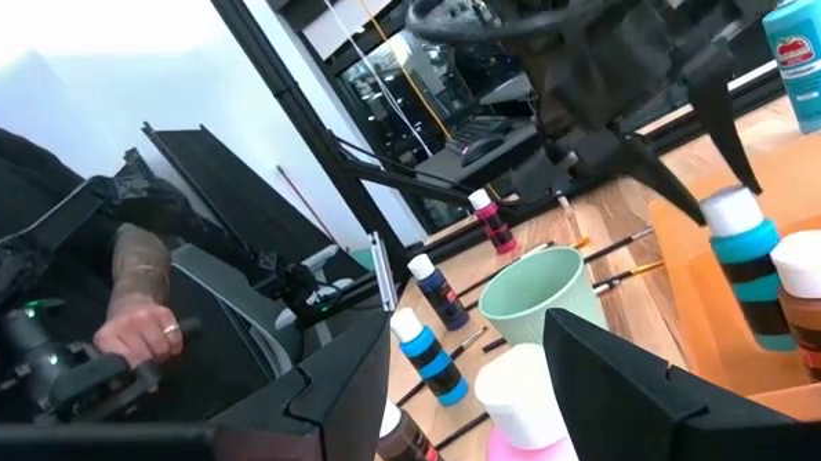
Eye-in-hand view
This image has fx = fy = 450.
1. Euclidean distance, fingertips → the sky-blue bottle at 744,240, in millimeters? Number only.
219
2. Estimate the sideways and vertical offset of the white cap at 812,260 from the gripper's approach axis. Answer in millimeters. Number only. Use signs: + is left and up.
-166, -22
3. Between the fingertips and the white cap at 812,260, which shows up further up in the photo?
the white cap at 812,260
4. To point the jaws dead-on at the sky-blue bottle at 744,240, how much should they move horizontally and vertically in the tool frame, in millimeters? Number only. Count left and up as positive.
-164, -28
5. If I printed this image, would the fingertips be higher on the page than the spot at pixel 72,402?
yes
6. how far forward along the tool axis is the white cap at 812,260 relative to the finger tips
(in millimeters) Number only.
98
